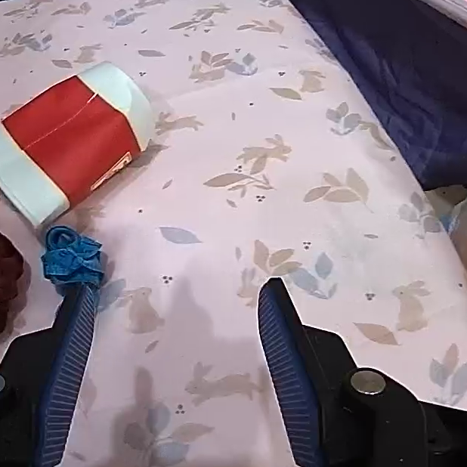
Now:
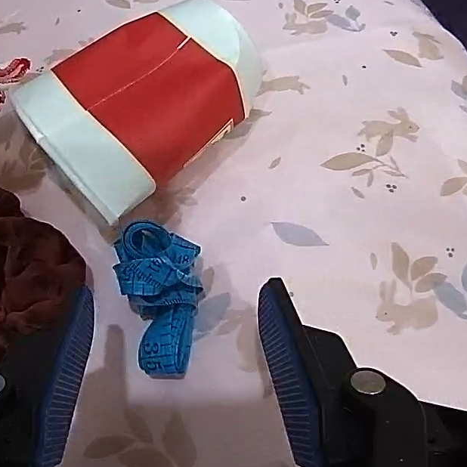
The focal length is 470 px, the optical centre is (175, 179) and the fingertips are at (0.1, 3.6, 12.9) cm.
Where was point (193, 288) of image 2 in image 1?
[93, 272]
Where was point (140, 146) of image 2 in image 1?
[59, 175]
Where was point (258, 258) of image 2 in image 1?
[147, 253]
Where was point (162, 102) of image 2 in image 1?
[75, 143]
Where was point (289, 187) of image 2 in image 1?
[176, 201]
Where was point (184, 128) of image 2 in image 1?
[89, 161]
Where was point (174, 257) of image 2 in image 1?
[79, 249]
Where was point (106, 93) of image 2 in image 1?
[36, 137]
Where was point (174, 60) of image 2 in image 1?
[85, 112]
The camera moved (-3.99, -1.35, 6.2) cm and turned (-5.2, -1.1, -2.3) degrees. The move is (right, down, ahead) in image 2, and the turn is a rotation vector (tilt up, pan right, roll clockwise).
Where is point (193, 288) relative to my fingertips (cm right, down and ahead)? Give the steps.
Same point in image 1: (93, 272)
Lens distortion: small
Without the rotation = (93, 272) rotated by (5.2, 1.1, 2.3) degrees = (101, 225)
Parallax in x = 101 - 193 = -92 px
Pixels from centre = 101 - 175 = -74 px
Depth = (focal length * move right - pixels from centre * move ahead) / parallax = (470 * (-3.99) - (-74) * 6.2) / (-92) = (-1875.3 - (-458.8)) / (-92) = -1416.5 / (-92) = 15.4 cm
Right of the camera = (x - centre x) * depth / focal length = (193 - 175) * 15.4 / 470 = 0.6 cm
Down from the camera = (y - centre y) * depth / focal length = (288 - 179) * 15.4 / 470 = 3.6 cm
Offset = (right, down, depth) - fingertips = (0.6, 3.6, 15.4) - (0.1, 3.6, 12.9) = (0.5, 0.0, 2.5) cm
Would the fingertips close on that exact spot? no
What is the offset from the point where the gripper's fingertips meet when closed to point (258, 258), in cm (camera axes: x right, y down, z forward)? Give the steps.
Same point in image 1: (147, 253)
Lens distortion: small
Without the rotation = (147, 253) rotated by (5.2, 1.1, 2.3) degrees = (154, 209)
Parallax in x = 154 - 258 = -104 px
Pixels from centre = 154 - 175 = -21 px
Depth = (focal length * move right - pixels from centre * move ahead) / parallax = (470 * (-3.99) - (-21) * 6.2) / (-104) = (-1875.3 - (-130.2)) / (-104) = -1745.1 / (-104) = 16.8 cm
Right of the camera = (x - centre x) * depth / focal length = (258 - 175) * 16.8 / 470 = 3.0 cm
Down from the camera = (y - centre y) * depth / focal length = (258 - 179) * 16.8 / 470 = 2.8 cm
Offset = (right, down, depth) - fingertips = (3.0, 2.8, 16.8) - (0.1, 3.6, 12.9) = (2.9, -0.8, 3.9) cm
Would the fingertips close on that exact spot? no
